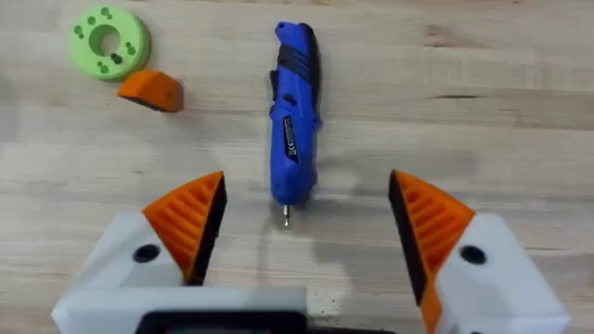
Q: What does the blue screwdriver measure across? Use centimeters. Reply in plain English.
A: I'd estimate 5.1 cm.
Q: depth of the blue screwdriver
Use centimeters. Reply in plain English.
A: About 36.8 cm.
